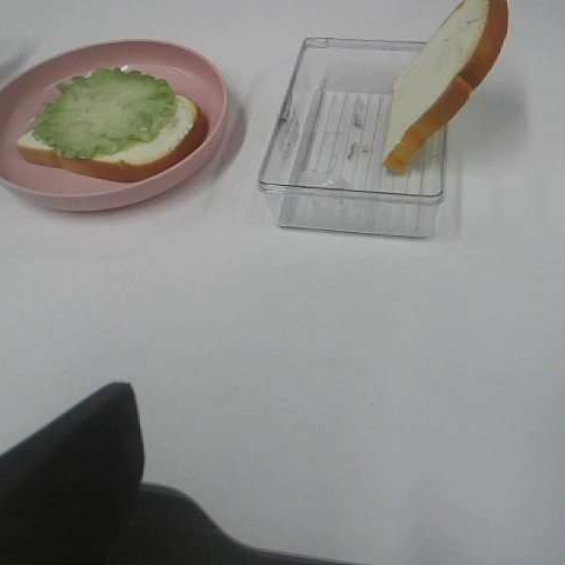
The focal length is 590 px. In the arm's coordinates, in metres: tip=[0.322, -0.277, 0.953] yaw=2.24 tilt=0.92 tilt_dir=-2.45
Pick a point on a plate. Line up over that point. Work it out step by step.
Plate: pixel (50, 187)
Going straight down, the gripper lands at: (359, 543)
Offset right in the image ≈ -0.244 m
Offset up in the image ≈ 0.263 m
Image right, in the arm's axes = (cos(yaw), sin(yaw)) = (cos(2.24), sin(2.24)) = (-0.620, 0.784)
Image up, in the arm's axes = (-sin(yaw), cos(yaw)) = (-0.784, -0.620)
Move = offset right × image right + offset up × image up = -0.244 × (-0.620, 0.784) + 0.263 × (-0.784, -0.620) = (-0.055, -0.354) m
Target = tip + move = (0.322, -0.277) + (-0.055, -0.354) = (0.267, -0.631) m
Distance to move = √((-0.055)² + (-0.354)²) = 0.358 m
Lined up before moving (within 0.02 m)? 0.358 ≥ 0.02, so no
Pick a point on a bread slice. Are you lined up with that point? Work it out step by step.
Bread slice: pixel (437, 82)
Going straight down, the gripper lands at: (359, 543)
Offset right in the image ≈ 0.060 m
Offset up in the image ≈ 0.300 m
Image right, in the arm's axes = (cos(yaw), sin(yaw)) = (cos(2.24), sin(2.24)) = (-0.620, 0.784)
Image up, in the arm's axes = (-sin(yaw), cos(yaw)) = (-0.784, -0.620)
Move = offset right × image right + offset up × image up = 0.060 × (-0.620, 0.784) + 0.300 × (-0.784, -0.620) = (-0.272, -0.139) m
Target = tip + move = (0.322, -0.277) + (-0.272, -0.139) = (0.050, -0.416) m
Distance to move = √((-0.272)² + (-0.139)²) = 0.305 m
Lined up (within 0.02 m)? 0.305 ≥ 0.02, so no
